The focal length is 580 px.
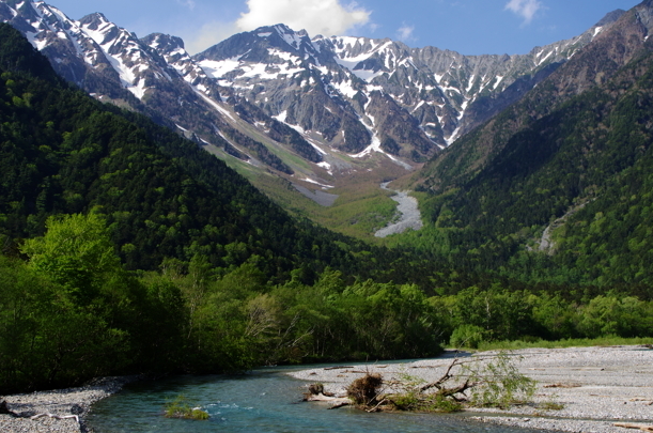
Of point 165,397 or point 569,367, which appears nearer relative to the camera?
point 165,397

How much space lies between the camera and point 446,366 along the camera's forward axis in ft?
219

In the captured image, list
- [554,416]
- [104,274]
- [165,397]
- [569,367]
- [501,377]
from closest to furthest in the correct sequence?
[554,416] < [501,377] < [165,397] < [104,274] < [569,367]

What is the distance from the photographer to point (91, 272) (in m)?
49.9

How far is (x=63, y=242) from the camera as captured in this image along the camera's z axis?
50319 mm

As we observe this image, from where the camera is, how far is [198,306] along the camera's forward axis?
2793 inches

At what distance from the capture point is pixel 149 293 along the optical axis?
192 feet

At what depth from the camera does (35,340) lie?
4408cm

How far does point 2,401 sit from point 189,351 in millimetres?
26848

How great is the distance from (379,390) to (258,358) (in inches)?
1626

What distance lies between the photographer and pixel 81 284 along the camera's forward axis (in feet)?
161

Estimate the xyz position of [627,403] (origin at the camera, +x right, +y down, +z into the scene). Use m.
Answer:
(17.53, 10.90, 31.46)

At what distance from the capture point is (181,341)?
60.3 meters

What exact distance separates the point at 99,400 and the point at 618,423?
32.4m

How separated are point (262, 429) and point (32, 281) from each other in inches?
939

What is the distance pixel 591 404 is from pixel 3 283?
3816 cm

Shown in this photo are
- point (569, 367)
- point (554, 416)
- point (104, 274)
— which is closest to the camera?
point (554, 416)

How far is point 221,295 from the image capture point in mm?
75363

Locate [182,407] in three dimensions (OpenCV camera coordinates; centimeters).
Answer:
(-804, 1095, 3414)

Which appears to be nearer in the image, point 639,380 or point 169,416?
point 169,416

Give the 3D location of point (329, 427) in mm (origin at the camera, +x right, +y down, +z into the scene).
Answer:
(246, 10263, 28133)

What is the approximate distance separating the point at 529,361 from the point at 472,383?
4157 cm
